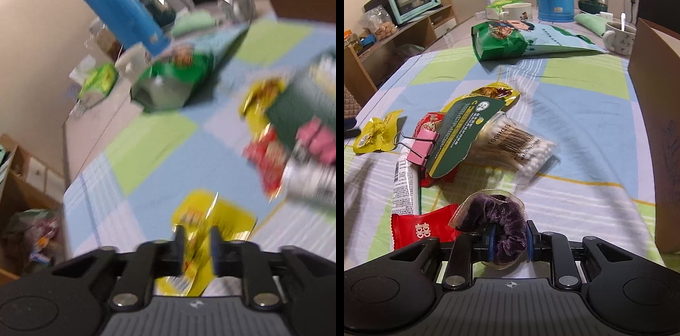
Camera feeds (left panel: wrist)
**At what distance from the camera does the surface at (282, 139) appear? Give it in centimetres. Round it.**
Estimated at 21 centimetres.

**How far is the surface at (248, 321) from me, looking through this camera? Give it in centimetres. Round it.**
Maybe 5 centimetres.

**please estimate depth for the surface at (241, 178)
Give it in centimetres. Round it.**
That's 24 centimetres.

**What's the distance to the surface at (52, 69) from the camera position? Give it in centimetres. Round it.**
It's 114 centimetres away.

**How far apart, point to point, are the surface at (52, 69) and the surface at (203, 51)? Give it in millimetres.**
About 1096 millimetres.

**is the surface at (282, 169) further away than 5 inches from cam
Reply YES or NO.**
YES

